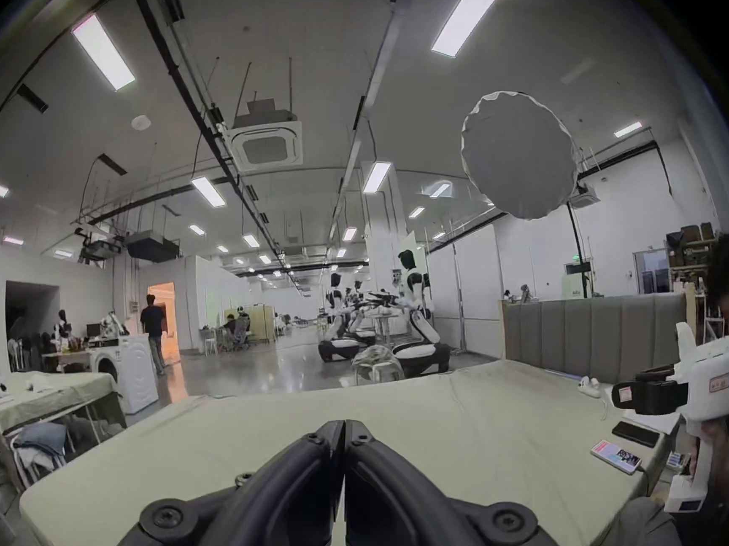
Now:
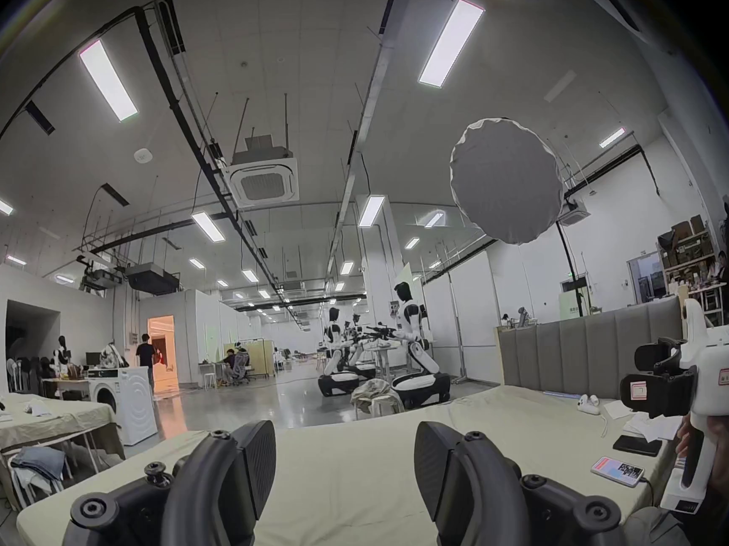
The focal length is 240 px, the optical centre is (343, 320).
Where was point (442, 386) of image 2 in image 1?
[442, 357]
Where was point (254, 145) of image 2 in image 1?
[256, 109]
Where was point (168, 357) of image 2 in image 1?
[168, 324]
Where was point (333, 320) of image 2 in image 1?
[334, 286]
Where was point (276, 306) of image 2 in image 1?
[277, 272]
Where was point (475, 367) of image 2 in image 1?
[476, 340]
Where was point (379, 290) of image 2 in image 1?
[381, 258]
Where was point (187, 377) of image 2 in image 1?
[188, 343]
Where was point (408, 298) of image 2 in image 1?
[411, 266]
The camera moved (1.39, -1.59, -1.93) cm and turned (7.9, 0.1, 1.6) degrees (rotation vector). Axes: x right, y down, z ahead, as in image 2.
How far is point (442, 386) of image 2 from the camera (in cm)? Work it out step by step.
Same point in image 1: (442, 357)
Lens distortion: too large to triangulate
Estimated depth ≈ 263.1 cm
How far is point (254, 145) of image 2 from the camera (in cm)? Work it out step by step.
Same point in image 1: (256, 109)
Lens distortion: too large to triangulate
Estimated depth ≈ 397.8 cm
